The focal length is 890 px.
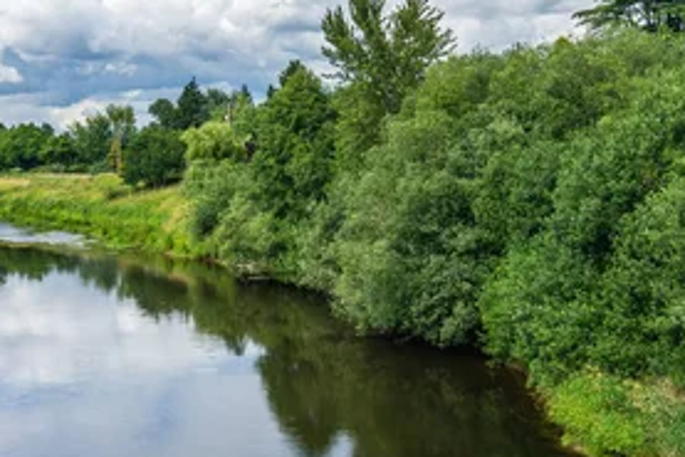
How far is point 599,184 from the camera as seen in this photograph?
2407 cm

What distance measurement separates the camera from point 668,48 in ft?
107

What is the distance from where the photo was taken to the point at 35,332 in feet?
125

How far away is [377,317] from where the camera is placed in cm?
3377

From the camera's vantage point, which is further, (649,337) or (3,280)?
(3,280)

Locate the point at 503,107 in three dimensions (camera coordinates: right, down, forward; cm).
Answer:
(604, -452, 3349)

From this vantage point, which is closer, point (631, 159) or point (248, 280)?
point (631, 159)

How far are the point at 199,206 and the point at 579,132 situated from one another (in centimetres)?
3840

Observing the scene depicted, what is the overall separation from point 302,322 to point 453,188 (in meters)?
12.2

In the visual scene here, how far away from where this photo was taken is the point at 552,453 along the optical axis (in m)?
22.6

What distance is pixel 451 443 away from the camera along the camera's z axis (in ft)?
78.7

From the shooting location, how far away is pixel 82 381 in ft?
99.0

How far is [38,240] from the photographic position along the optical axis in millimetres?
74281

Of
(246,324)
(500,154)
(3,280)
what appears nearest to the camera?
(500,154)

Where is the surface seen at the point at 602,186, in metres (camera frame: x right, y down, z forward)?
(7.02, -1.13, 23.97)

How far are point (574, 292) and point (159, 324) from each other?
22.1 m

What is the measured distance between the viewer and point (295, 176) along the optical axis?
52.6 metres

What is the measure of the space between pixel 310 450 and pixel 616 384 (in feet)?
26.8

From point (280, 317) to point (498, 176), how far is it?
1590 cm

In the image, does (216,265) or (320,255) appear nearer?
(320,255)

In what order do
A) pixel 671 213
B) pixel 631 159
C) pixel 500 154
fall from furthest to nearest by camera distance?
pixel 500 154 → pixel 631 159 → pixel 671 213

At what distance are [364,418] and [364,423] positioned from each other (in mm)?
488

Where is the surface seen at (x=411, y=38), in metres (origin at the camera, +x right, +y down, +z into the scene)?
(3.89, -10.61, 50.24)
